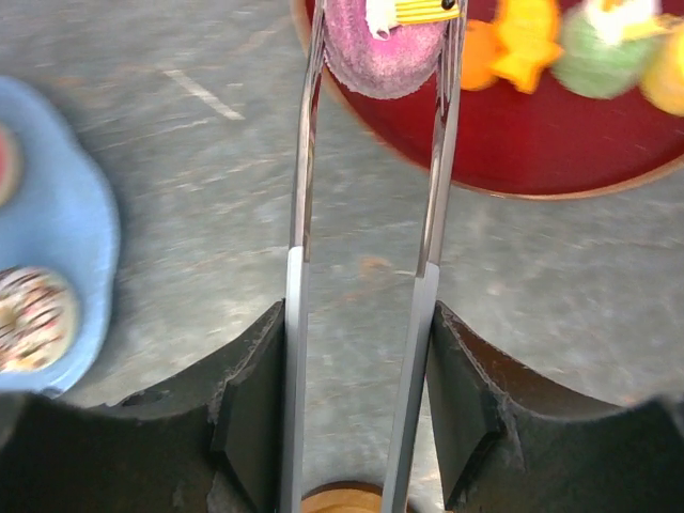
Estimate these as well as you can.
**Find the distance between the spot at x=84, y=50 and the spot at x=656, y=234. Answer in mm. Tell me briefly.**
I get 405 mm.

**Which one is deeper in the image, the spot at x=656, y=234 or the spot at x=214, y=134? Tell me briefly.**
I think the spot at x=214, y=134.

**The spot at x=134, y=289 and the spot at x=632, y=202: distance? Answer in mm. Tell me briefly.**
Around 332 mm.

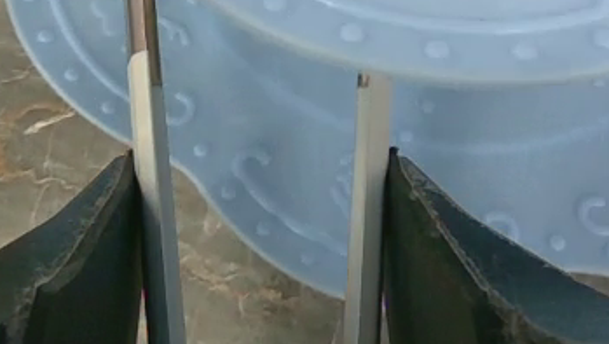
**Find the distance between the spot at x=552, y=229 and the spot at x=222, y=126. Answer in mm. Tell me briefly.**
I get 86 mm.

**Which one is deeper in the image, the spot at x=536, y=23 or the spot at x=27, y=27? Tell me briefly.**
I think the spot at x=27, y=27.

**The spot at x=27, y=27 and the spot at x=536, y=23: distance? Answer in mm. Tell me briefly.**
Around 139 mm.

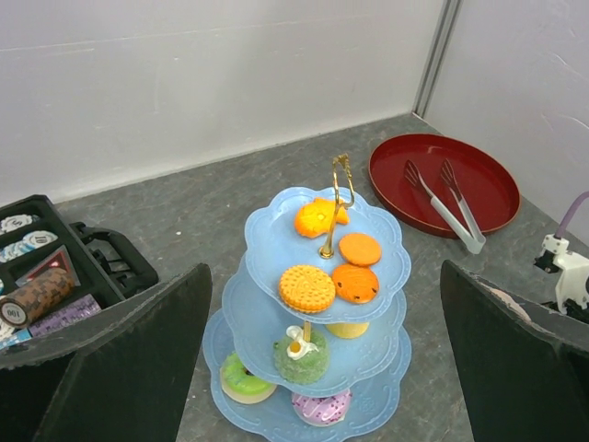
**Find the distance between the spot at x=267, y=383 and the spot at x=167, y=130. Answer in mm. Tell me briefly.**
I get 482 mm.

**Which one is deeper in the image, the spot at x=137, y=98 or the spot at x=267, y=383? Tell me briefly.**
I think the spot at x=137, y=98.

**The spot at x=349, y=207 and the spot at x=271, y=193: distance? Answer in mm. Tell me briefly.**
Around 353 mm.

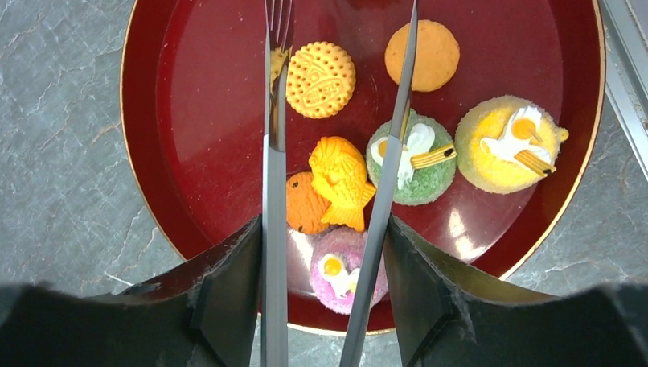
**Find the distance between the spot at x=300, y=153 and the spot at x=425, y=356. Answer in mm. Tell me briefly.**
I get 174 mm.

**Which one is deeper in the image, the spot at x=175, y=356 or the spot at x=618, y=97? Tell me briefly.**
I think the spot at x=618, y=97.

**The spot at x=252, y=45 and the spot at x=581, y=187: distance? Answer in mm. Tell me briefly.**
Around 230 mm.

